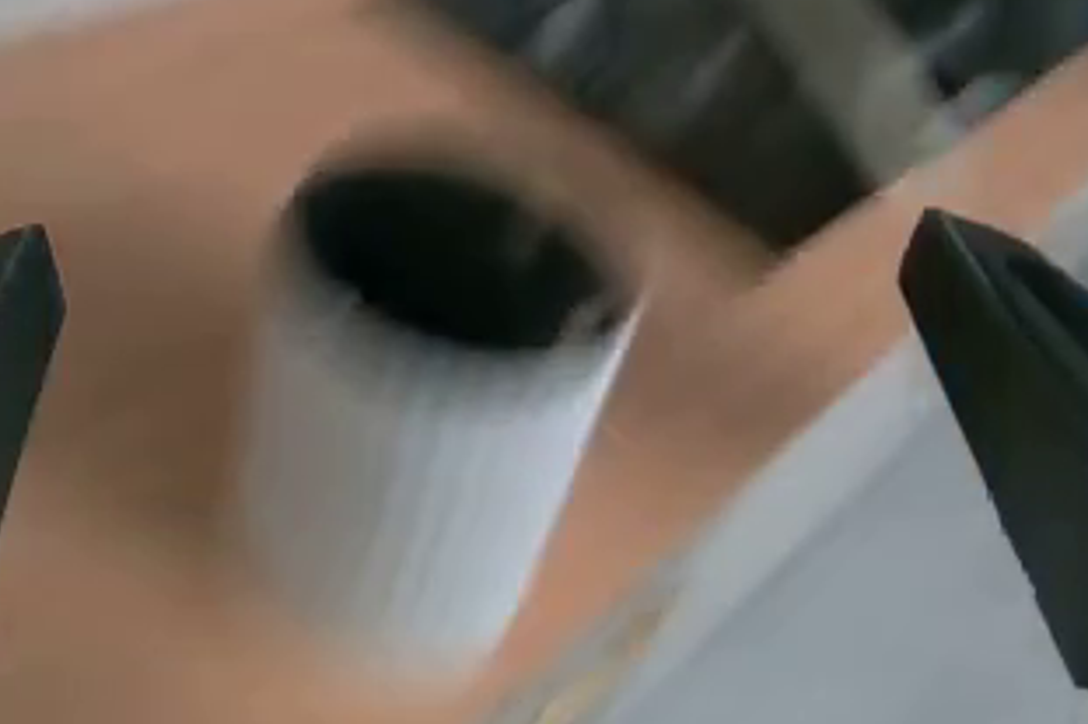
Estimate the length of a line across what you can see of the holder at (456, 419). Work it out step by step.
Physical span: about 13.4 cm
Edge pixels: (256, 336), (576, 469)
Span in pixels = sqrt((576 - 256)^2 + (469 - 336)^2) = 347 px
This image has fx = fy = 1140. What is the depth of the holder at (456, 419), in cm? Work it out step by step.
Distance from the camera = focal length * physical span / span in pixels = 1140 * 13.4 / 347 = 44.0 cm
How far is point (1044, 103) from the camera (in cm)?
101.1
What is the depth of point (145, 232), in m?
0.736
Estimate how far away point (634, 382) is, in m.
0.713
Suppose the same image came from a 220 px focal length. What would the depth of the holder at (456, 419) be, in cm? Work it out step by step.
Distance from the camera = focal length * physical span / span in pixels = 220 * 13.4 / 347 = 8.5 cm
